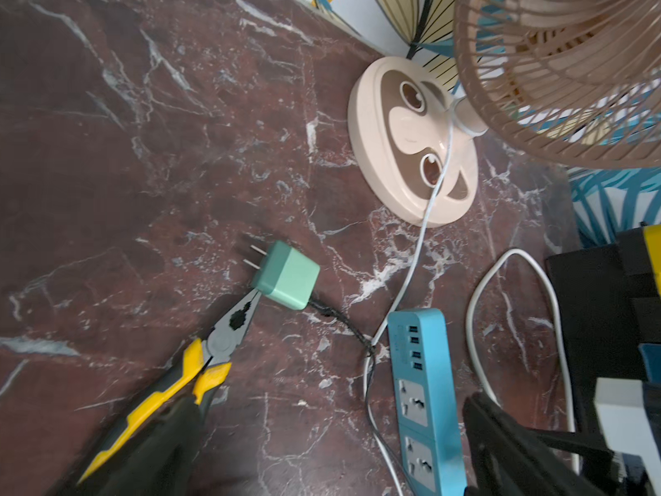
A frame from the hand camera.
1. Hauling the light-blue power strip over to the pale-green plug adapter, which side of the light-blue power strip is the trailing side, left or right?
right
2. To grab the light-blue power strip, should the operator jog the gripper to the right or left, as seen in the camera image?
right
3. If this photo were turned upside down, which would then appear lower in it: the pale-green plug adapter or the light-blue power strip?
the pale-green plug adapter
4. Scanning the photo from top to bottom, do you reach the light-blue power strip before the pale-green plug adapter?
no
